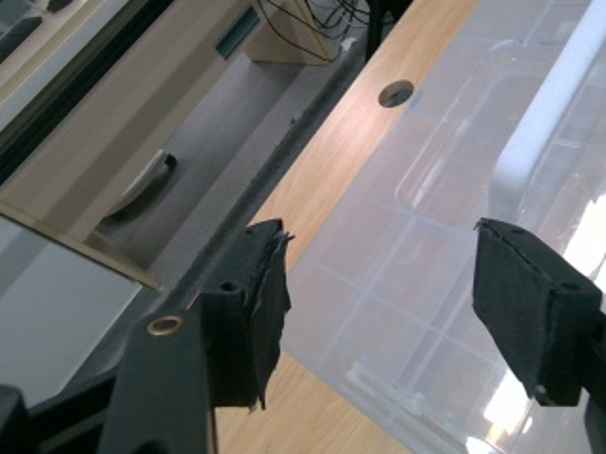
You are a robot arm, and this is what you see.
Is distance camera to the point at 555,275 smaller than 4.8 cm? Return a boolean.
False
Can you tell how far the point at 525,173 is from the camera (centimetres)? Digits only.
14.2
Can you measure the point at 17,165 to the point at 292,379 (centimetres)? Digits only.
81.0
